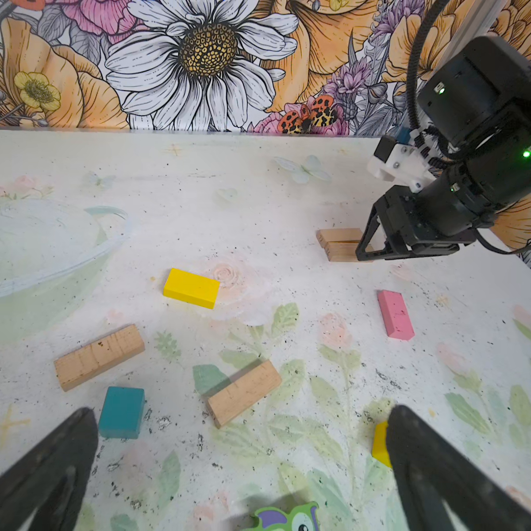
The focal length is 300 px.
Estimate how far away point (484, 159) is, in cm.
26.3
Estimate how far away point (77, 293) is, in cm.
33.1
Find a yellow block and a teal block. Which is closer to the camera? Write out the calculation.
Yellow block: at (190, 288), depth ≈ 34.7 cm
Teal block: at (120, 419), depth ≈ 23.9 cm
Compare the depths: 23.9 < 34.7
Answer: teal block
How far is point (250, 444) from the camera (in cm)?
27.5
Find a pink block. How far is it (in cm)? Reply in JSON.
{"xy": [394, 312], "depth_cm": 39.0}
